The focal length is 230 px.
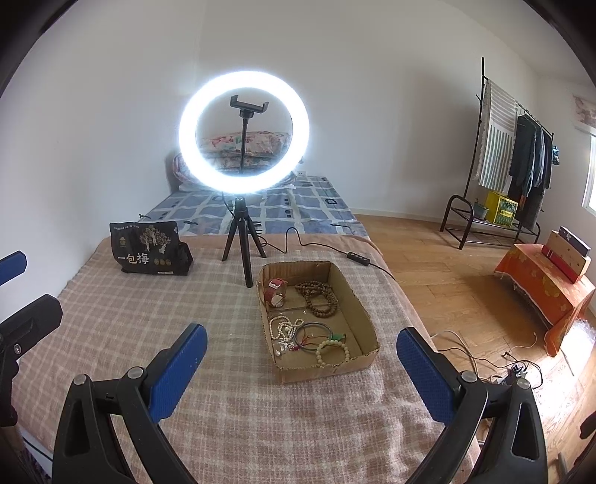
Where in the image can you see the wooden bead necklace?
(320, 296)

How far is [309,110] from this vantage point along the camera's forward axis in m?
1.439

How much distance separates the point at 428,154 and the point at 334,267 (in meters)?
1.781

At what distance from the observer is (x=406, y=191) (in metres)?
1.820

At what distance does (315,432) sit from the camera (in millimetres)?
258

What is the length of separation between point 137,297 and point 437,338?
1.065m

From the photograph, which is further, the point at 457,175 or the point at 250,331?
the point at 457,175

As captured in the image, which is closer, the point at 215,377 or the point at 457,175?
the point at 215,377

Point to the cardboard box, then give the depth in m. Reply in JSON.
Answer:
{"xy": [348, 305], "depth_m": 0.449}

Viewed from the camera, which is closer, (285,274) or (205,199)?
(285,274)

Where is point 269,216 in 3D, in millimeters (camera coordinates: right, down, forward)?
(-127, -179, 946)

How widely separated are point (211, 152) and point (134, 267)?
838mm

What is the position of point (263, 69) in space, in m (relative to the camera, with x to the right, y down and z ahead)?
(-0.259, -1.365, 1.224)

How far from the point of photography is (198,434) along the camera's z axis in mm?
233

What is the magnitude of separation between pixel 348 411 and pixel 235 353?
8.37 inches

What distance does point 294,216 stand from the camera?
3.125 feet

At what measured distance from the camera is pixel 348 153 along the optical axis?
5.377 ft

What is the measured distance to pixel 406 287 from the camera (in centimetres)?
109.2

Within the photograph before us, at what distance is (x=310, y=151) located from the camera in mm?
1619
